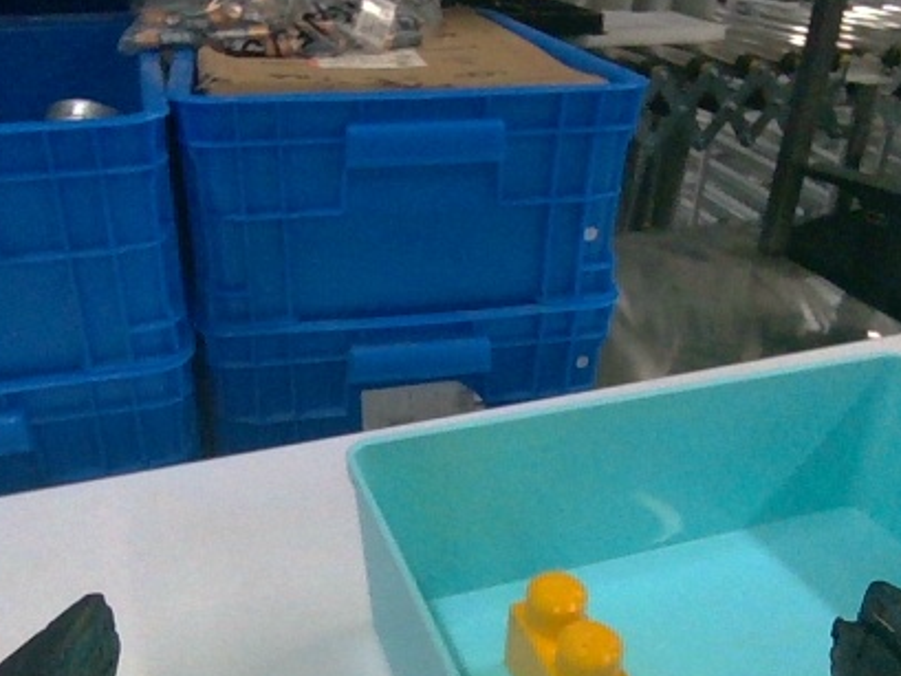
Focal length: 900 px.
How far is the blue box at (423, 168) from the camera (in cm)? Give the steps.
True span ≈ 30.6 cm
Opposite edges: (184, 188), (625, 153)
Span in pixels = √((625 − 184)² + (188 − 153)²) = 442 px
Depth = focal length × true span ÷ span in pixels = 900 × 30.6 ÷ 442 = 62.3 cm
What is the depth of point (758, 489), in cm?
49.1
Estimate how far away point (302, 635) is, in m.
0.433
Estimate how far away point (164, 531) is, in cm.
50.6
